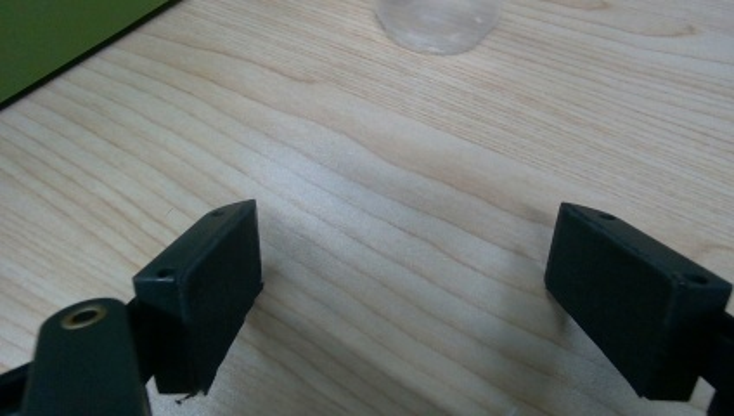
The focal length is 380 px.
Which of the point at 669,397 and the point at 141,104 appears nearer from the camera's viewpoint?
the point at 669,397

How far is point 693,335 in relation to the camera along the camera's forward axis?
60 millimetres

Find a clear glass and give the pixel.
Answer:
(437, 23)

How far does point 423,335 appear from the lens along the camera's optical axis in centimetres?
10.0

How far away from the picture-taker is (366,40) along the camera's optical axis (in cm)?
15.4

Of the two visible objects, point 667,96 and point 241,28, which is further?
point 241,28

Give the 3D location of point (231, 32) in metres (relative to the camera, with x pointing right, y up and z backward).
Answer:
(-0.057, 0.074, -0.158)

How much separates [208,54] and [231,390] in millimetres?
126

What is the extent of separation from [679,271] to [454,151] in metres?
0.076

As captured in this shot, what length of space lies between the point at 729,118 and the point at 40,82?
257 millimetres

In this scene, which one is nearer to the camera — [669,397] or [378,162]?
[669,397]

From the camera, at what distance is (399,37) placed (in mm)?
151

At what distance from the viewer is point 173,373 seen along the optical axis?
0.063m

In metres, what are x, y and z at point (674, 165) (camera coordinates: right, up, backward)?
(0.103, 0.014, -0.125)

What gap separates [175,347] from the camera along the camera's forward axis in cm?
6.2

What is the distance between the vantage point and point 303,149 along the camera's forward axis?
12.9cm

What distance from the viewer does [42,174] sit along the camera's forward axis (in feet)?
0.411

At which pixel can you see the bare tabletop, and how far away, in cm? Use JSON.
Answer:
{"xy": [416, 174], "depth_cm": 12.4}

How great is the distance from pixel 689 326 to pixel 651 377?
11mm
